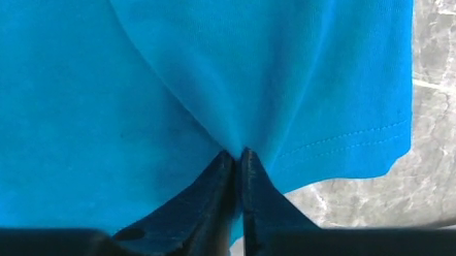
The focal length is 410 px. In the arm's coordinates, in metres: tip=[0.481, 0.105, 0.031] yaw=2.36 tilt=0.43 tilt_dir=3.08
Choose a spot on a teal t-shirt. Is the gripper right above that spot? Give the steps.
Teal t-shirt: pixel (125, 23)
Spot straight below the gripper: (230, 144)
Error right in the image ≈ -0.030 m
Error up in the image ≈ 0.052 m
Image right, in the arm's axes = (cos(yaw), sin(yaw)) = (cos(2.36), sin(2.36)) = (-0.710, 0.704)
Image up, in the arm's axes = (-sin(yaw), cos(yaw)) = (-0.704, -0.710)
Move = error right × image right + error up × image up = -0.030 × (-0.710, 0.704) + 0.052 × (-0.704, -0.710) = (-0.015, -0.058) m
Target = tip + move = (0.481, 0.105) + (-0.015, -0.058) = (0.466, 0.047) m
Length of the move = √((-0.015)² + (-0.058)²) = 0.060 m
Lined up (within 0.02 m)? 0.060 ≥ 0.02, so no
